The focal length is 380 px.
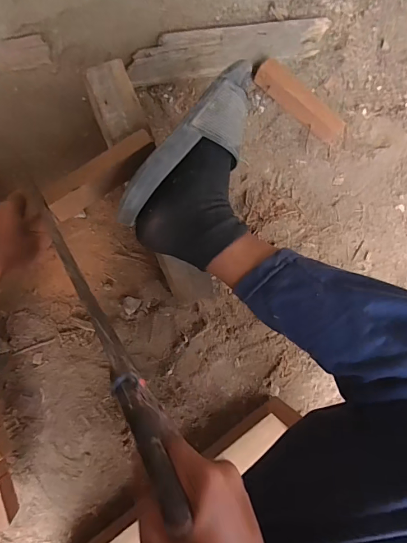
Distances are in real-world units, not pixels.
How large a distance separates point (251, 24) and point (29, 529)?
2.828 feet

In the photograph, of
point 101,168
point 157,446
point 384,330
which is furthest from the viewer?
point 101,168

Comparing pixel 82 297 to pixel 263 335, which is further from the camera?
pixel 263 335

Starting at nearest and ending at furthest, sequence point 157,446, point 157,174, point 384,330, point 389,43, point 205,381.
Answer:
point 157,446 → point 384,330 → point 157,174 → point 205,381 → point 389,43

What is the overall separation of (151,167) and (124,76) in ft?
0.618

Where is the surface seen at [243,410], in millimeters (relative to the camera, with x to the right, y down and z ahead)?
(64, 221, 598)

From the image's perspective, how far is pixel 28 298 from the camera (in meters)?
0.572

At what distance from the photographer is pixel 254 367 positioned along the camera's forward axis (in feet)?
2.014

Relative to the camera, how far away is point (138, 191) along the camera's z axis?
41.5 cm

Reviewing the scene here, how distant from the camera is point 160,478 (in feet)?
0.847

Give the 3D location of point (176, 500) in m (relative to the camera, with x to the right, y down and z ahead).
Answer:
(-0.017, 0.149, 0.244)

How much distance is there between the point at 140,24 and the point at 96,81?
0.232 m

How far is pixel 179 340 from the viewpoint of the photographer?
60.6 centimetres

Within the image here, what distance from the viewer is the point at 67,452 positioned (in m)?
0.562

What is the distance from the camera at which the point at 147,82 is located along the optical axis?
628 mm

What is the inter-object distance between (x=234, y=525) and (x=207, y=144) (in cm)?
37.7

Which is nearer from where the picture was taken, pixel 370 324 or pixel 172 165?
pixel 370 324

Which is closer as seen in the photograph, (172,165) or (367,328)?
(367,328)

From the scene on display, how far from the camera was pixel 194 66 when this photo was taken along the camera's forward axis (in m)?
0.642

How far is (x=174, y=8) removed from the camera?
0.655 m

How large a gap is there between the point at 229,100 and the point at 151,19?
13.27 inches

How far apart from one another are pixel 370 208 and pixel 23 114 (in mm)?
616

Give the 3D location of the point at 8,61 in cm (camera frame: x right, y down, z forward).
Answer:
(-31.2, -33.5, 60.0)
